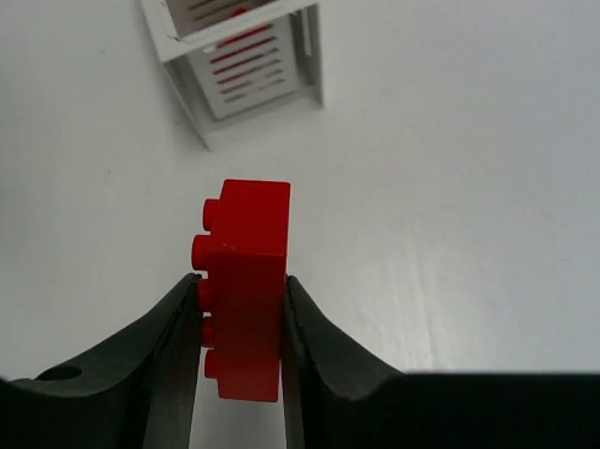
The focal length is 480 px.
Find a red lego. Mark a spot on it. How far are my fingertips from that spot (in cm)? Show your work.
Where the fingertips would meet: pixel (243, 287), depth ≈ 14.9 cm
Red lego: pixel (245, 239), depth ≈ 11.9 cm
Forward = object depth - fingertip depth = 11.9 - 14.9 = -3.0 cm
Right of the fingertips ≈ 0.2 cm
Down from the fingertips ≈ -1.5 cm
Straight-line distance = √(forward² + right² + down²) = √((-3.0)² + 0.2² + (-1.5)²) = 3.4 cm
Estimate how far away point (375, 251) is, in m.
0.380
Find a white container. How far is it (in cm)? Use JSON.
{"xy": [235, 33], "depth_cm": 30.3}
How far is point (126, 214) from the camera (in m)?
0.423
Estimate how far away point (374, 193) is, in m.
0.393
